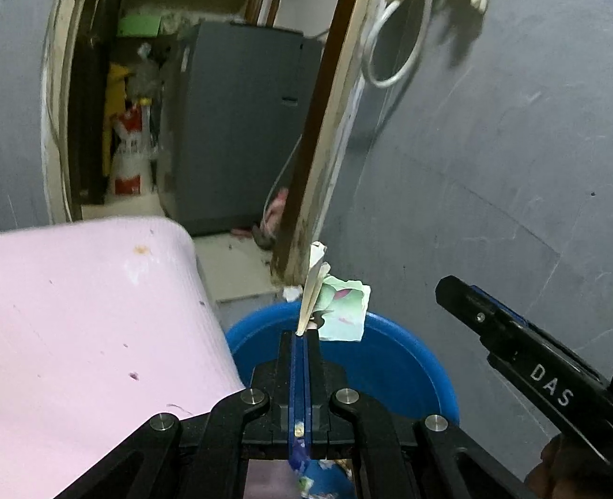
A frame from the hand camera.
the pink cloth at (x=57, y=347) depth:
12.2 cm
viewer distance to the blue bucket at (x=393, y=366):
34.6 cm
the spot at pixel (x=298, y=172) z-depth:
87.8 cm
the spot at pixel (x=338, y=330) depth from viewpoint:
14.4 cm
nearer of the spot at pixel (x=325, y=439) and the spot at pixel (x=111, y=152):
The spot at pixel (x=325, y=439)
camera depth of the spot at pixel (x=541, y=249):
43.0 cm
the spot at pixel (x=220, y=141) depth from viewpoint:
94.3 cm
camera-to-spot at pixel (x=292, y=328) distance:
35.8 cm
